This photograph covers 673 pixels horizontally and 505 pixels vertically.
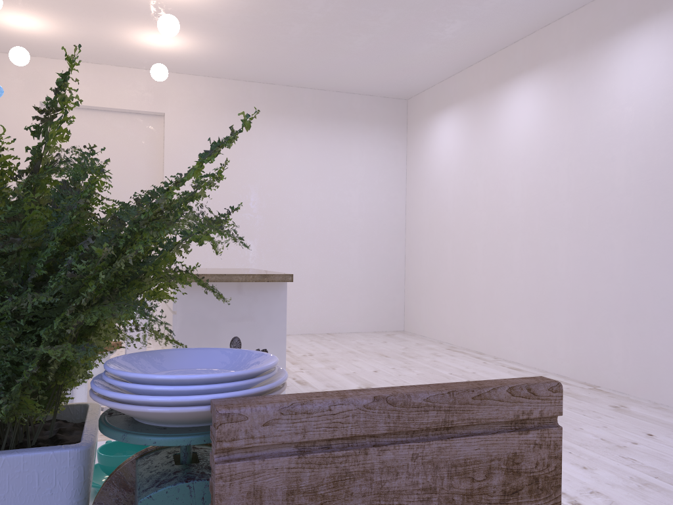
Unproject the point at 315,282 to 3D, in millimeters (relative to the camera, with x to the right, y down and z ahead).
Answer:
(-256, 358, 6982)

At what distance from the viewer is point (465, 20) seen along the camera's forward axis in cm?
488

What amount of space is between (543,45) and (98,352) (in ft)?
17.0

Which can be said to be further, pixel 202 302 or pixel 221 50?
pixel 221 50

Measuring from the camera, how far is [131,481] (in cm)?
53

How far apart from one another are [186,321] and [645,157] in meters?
3.22

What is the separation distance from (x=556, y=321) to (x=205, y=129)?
4.20 m

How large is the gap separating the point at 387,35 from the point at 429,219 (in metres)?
2.31

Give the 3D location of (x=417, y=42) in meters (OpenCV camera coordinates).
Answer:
(0.75, -1.94, 5.40)

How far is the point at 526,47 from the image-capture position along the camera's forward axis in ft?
17.1

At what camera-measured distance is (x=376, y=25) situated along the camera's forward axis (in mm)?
5025

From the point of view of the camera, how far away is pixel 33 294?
18.8 inches

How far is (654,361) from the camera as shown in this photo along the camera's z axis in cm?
390

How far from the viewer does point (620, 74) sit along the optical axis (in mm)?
4214

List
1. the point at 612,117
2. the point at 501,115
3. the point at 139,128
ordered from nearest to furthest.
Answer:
the point at 612,117 < the point at 501,115 < the point at 139,128

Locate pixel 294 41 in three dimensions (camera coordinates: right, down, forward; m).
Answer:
(-0.39, -1.96, 5.41)

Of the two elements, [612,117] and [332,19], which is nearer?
[612,117]

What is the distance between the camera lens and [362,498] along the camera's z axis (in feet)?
1.43

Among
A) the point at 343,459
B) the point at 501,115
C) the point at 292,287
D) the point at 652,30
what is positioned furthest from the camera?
the point at 292,287

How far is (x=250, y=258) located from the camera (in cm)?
672

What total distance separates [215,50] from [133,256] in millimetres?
5673

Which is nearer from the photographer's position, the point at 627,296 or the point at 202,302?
the point at 202,302

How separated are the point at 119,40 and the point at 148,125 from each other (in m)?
1.15
